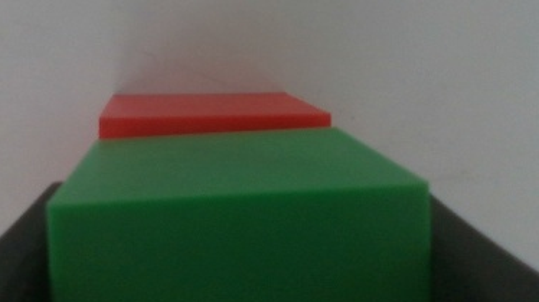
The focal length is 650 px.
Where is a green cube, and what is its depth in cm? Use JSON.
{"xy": [238, 223], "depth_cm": 9.0}
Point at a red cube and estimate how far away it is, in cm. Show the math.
Location: (214, 112)
Edge pixels: (100, 117), (312, 106)
Apparent span = sqrt((312 - 100)^2 + (117 - 106)^2) = 212 px
Actual span ≈ 5.6 cm
Depth = focal length * actual span / apparent span = 650 * 5.6 / 212 = 17.2 cm
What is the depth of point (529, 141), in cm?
19.5
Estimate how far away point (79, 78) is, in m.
0.184
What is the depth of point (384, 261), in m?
0.092
